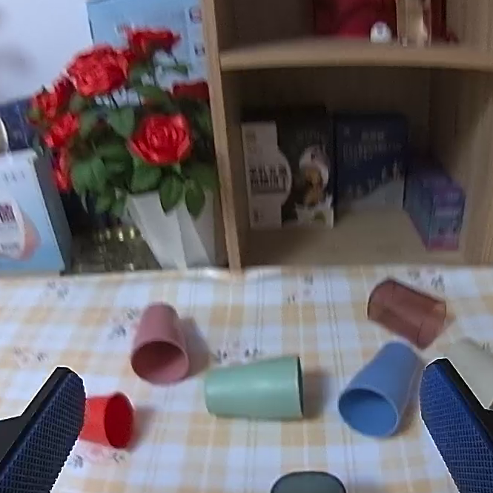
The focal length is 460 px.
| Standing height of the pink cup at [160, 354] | 2.8 in |
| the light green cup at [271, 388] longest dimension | 4.2 in |
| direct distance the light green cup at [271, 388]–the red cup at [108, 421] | 7.1 in |
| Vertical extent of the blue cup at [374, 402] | 2.8 in |
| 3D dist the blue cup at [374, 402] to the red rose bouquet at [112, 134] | 18.9 in |
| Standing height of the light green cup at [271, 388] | 2.8 in |
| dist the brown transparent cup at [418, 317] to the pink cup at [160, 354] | 13.2 in |
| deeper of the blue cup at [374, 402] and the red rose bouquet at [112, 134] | The red rose bouquet |
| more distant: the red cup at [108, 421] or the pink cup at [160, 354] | The pink cup |
